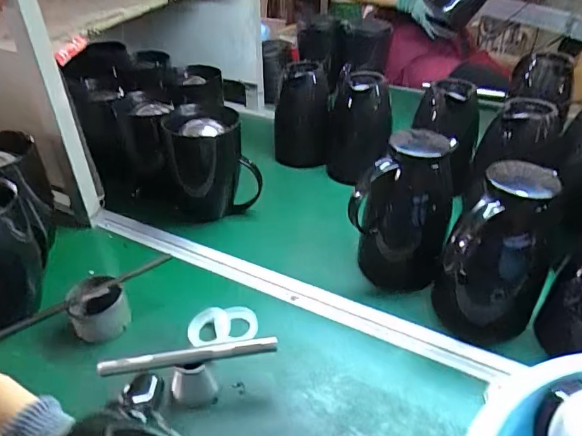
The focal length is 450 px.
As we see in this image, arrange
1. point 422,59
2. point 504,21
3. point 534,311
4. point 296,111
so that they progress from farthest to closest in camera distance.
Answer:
point 504,21, point 422,59, point 296,111, point 534,311

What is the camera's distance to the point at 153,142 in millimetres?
784

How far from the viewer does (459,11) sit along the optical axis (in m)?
1.35

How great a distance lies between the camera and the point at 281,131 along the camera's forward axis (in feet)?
3.62

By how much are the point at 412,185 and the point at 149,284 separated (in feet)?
1.31

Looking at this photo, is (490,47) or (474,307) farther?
(490,47)

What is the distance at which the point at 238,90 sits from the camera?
122.5 cm

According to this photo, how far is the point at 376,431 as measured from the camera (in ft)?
1.67

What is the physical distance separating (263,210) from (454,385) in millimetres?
431

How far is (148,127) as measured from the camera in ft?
2.49

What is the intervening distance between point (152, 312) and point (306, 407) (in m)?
0.25

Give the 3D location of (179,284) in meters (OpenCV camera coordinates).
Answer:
(-0.164, 0.098, 0.664)

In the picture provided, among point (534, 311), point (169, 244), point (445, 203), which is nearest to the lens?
point (534, 311)

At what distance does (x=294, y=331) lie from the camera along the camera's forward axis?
0.62 m

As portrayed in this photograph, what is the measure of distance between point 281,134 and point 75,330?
0.68 meters

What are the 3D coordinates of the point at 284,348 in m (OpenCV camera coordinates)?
(-0.009, 0.173, 0.600)

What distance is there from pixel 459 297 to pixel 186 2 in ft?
2.72

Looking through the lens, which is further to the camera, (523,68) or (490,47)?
(490,47)

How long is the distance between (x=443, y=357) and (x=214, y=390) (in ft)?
0.97

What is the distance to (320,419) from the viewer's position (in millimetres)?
525

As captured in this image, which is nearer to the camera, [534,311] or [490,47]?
[534,311]

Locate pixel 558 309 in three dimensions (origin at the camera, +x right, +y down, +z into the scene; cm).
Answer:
(34.4, 11.8, 59.7)

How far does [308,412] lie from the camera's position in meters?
0.53
